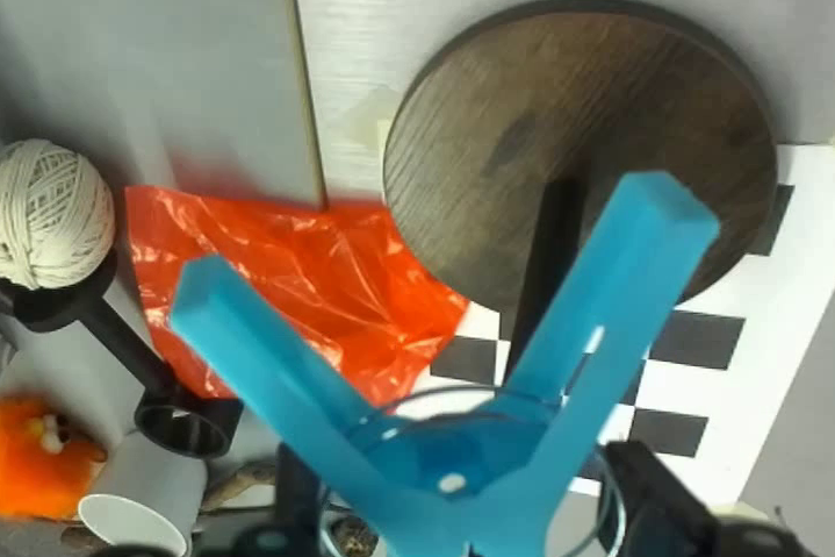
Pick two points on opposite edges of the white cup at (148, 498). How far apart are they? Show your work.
True size ≈ 8.0 cm
Opposite edges: (100, 477), (195, 519)
Apparent size = √((195 - 100)² + (519 - 477)²) = 104 px
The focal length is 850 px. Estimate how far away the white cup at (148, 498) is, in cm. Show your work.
Depth = focal length · true size / apparent size = 850 · 8.0 / 104 = 65.4 cm
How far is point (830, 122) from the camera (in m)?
0.336
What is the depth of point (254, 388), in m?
0.164
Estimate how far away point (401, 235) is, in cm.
42.3
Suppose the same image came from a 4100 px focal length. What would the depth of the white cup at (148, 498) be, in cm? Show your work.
Depth = focal length · true size / apparent size = 4100 · 8.0 / 104 = 315.4 cm
